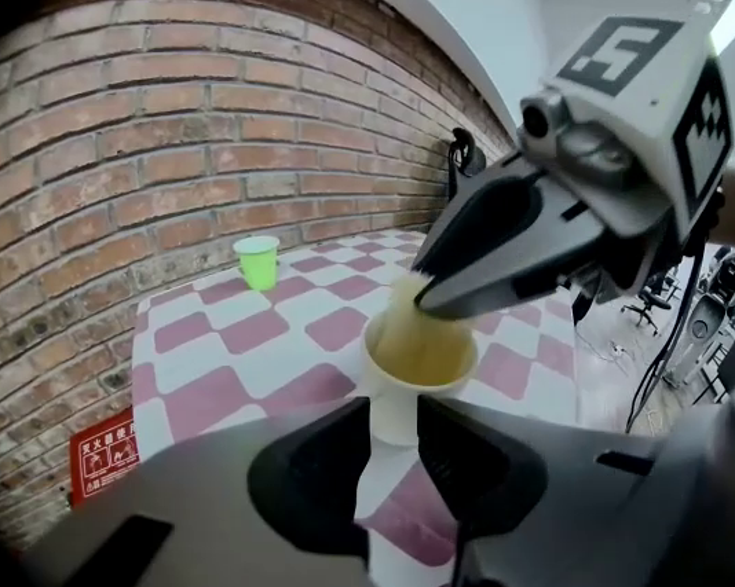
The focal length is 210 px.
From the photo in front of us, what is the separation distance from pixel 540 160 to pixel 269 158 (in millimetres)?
474

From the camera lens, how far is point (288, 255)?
495mm

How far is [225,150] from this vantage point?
0.317 meters

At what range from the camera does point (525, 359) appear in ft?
0.777

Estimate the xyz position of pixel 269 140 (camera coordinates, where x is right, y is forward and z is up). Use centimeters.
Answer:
(-21.1, 36.4, 31.3)

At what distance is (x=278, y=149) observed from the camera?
1.265 ft

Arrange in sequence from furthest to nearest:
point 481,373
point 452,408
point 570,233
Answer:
point 481,373, point 452,408, point 570,233

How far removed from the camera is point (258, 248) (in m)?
0.350

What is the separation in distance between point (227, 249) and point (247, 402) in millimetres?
345

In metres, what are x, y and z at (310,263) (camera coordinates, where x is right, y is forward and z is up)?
(-0.128, 0.461, 0.067)

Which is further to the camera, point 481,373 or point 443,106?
point 443,106

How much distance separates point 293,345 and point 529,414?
28.9 cm

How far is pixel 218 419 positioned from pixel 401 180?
0.783 m

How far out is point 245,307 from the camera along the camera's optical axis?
1.026 ft

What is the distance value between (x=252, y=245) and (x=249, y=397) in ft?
0.860

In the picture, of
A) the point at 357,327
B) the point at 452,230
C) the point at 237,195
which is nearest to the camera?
the point at 452,230

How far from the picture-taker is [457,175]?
62.8 centimetres

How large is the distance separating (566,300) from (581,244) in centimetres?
53.0

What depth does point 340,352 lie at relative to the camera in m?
0.249

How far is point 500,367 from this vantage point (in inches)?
8.96

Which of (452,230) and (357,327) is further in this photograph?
(357,327)

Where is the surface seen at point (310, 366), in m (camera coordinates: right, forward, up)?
(-0.066, 0.228, -0.082)

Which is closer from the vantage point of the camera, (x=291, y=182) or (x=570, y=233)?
(x=570, y=233)
